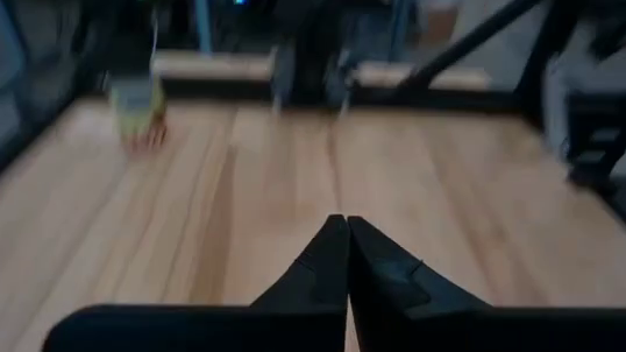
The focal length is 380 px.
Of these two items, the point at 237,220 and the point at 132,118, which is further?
the point at 132,118

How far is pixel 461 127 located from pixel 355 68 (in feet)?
0.83

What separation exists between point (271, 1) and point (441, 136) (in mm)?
314

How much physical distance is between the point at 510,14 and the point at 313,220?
1.370 feet

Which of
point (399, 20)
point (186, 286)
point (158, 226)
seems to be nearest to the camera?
point (186, 286)

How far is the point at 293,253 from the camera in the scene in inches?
14.31

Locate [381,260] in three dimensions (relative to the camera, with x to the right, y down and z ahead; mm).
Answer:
(14, 17, 76)

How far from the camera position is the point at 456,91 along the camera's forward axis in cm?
65.7

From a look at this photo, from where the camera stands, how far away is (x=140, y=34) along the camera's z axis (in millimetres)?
351

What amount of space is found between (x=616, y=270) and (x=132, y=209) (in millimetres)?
501

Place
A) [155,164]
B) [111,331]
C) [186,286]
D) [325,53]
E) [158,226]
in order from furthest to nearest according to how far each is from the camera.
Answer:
1. [325,53]
2. [155,164]
3. [158,226]
4. [186,286]
5. [111,331]

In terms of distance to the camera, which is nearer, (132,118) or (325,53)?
(132,118)

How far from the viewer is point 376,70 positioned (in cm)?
73.6

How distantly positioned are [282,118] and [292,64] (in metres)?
0.08

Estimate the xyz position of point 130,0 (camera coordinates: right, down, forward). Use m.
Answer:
(-0.174, -0.168, 0.358)

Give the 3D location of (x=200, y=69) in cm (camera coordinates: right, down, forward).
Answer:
(-20.2, -19.1, 67.7)

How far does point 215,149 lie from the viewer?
49.8 cm

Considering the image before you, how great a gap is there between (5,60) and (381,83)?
3.16 metres

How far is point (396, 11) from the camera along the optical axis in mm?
2185

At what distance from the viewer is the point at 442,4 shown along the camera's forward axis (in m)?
3.00

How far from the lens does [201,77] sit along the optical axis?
0.65 metres

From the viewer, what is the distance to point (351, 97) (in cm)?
60.8

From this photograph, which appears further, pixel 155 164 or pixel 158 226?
pixel 155 164
